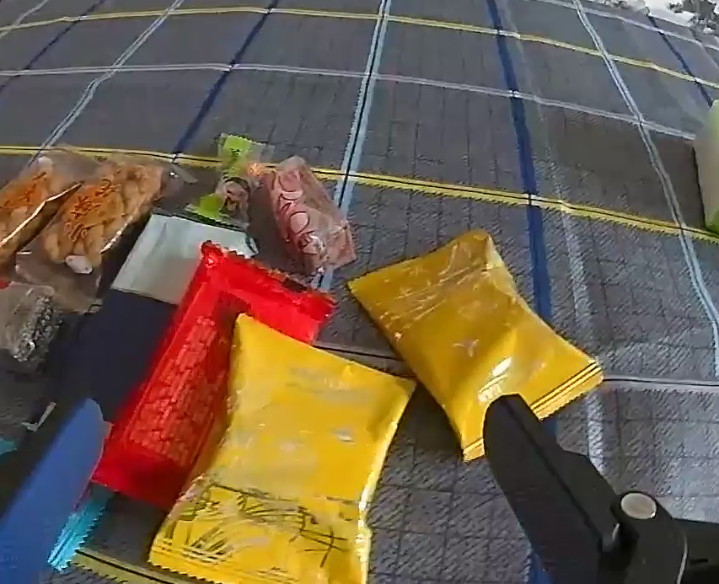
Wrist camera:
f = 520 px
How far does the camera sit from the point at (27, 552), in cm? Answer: 7 centimeters
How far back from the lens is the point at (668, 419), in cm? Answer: 20 centimeters
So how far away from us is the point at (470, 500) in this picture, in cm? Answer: 18 centimeters
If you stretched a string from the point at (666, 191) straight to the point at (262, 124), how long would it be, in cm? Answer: 26 centimeters
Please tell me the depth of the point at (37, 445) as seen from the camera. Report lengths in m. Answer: 0.08 meters
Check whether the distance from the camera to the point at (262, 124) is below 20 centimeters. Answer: no
